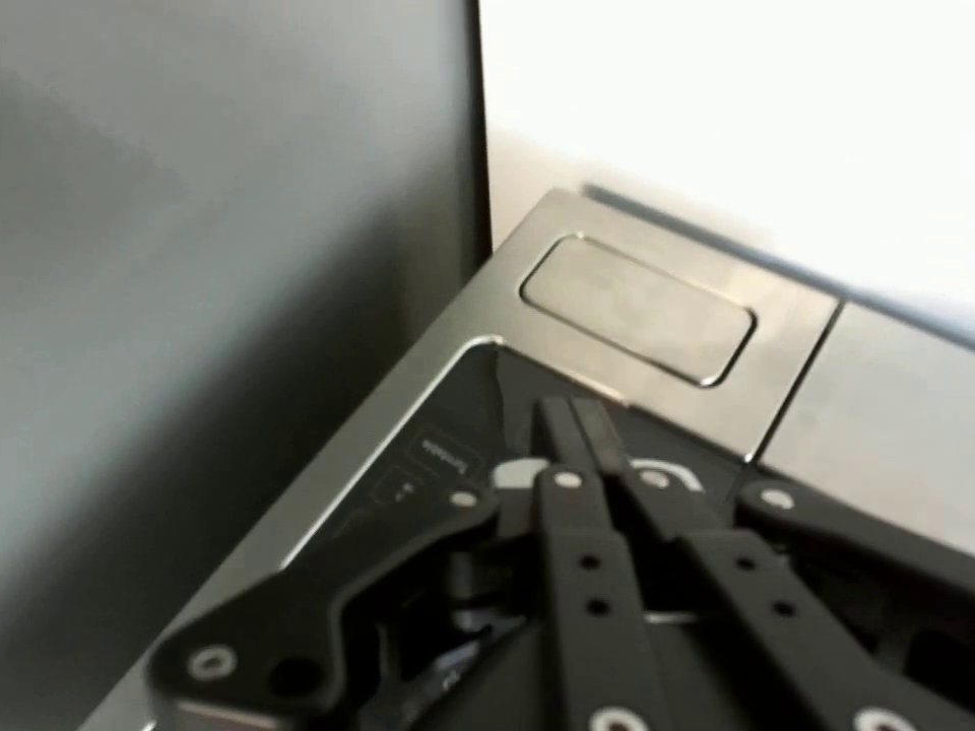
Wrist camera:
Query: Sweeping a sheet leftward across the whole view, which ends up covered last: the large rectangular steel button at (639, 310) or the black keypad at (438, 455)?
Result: the black keypad
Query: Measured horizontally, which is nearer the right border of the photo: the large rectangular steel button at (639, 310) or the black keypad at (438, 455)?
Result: the large rectangular steel button
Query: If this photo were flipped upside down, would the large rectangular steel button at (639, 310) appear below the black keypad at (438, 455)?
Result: yes
